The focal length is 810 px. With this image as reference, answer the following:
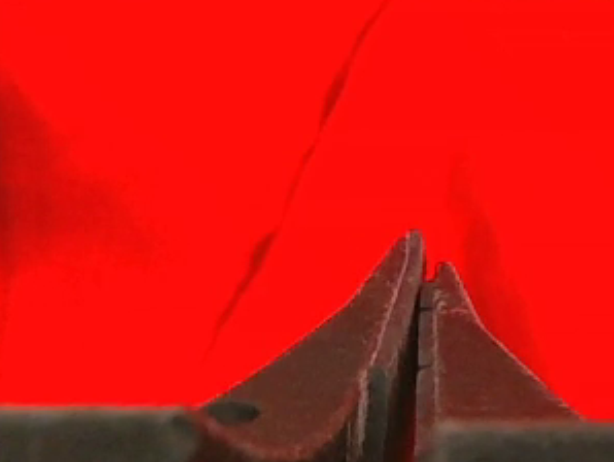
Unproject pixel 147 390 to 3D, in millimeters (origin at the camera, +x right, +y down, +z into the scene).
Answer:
(-37, 38, 204)

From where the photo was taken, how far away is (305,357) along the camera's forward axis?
0.100m

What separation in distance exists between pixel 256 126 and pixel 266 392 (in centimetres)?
10.5

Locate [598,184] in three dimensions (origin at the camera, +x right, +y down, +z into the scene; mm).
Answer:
(77, -12, 204)

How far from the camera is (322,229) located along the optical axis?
195 mm

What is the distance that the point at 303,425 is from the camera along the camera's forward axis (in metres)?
0.078

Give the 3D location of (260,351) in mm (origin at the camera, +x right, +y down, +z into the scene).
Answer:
(-10, 29, 202)

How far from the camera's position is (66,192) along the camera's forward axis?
0.611 ft

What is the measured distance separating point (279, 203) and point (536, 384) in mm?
112

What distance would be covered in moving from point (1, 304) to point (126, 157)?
1.67 inches

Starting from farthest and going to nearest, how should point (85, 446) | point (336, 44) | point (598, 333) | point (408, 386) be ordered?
point (598, 333) > point (336, 44) > point (408, 386) > point (85, 446)

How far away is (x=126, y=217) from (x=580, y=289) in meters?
0.117

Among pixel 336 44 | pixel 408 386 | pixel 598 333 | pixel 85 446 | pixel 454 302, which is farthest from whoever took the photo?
pixel 598 333

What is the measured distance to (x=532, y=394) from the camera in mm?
84

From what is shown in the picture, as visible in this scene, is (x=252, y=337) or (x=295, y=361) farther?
(x=252, y=337)

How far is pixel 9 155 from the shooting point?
0.182 m

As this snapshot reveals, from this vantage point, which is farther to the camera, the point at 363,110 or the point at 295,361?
the point at 363,110

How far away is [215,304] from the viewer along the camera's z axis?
197mm

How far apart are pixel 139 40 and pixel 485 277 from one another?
101 mm

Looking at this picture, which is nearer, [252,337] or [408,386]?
[408,386]

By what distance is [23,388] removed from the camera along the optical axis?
0.199 m

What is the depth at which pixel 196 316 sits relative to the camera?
19.8cm

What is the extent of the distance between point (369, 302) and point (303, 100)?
0.078 m
